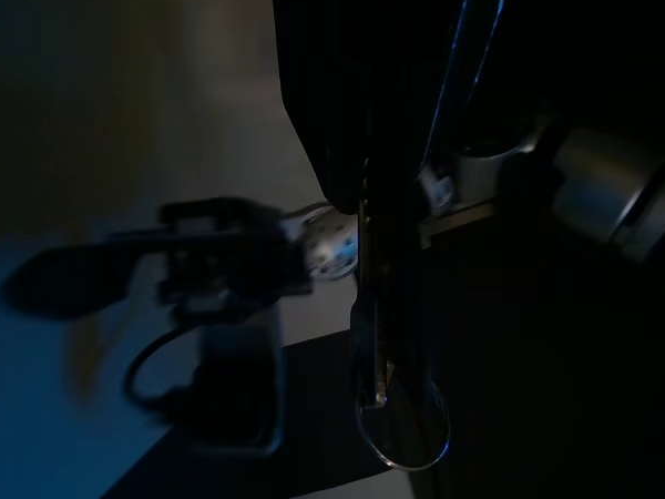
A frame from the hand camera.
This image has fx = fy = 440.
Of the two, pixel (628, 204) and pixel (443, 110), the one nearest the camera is pixel (443, 110).
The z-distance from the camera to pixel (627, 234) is 0.29 m.
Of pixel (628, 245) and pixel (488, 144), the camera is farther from pixel (488, 144).
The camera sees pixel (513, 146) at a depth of 0.33 m.
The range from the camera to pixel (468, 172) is 0.35 m.
